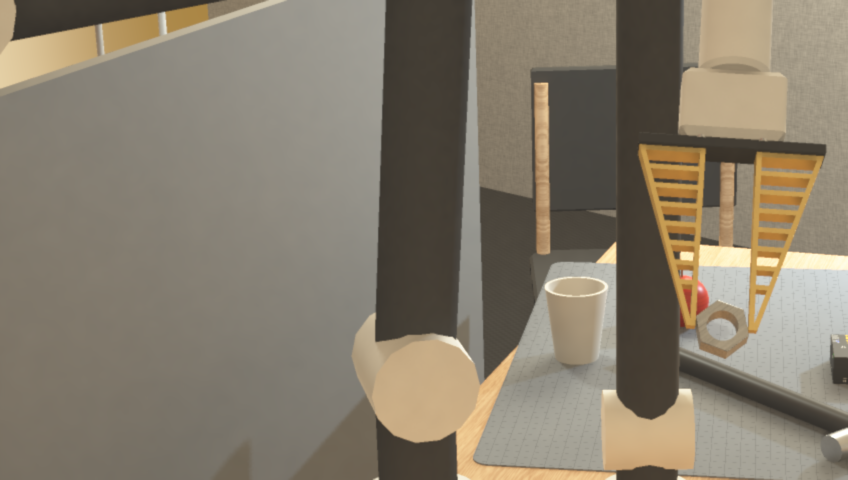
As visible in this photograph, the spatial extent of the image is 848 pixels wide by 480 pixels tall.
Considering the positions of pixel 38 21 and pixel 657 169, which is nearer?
pixel 657 169

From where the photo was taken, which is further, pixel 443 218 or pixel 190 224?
pixel 190 224

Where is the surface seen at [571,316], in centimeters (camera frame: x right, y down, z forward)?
(16.3, 8.4, 179.9)

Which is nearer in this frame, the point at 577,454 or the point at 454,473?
the point at 454,473

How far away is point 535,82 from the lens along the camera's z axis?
3.307 meters

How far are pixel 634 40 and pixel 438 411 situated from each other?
1.139 ft

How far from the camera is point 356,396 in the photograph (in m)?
1.997

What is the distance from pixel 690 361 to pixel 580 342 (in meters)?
0.125

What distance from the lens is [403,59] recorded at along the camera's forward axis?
130.1 centimetres

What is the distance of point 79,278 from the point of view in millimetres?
1412

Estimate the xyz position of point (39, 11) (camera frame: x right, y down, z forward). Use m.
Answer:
(-0.295, -0.175, 1.249)

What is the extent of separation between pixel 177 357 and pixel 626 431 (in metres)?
0.458

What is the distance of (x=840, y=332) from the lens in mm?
1892

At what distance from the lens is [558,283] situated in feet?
6.063

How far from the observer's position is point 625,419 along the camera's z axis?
4.553 ft

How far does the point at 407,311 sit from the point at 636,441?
0.743ft

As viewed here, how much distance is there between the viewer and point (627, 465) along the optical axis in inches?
55.13
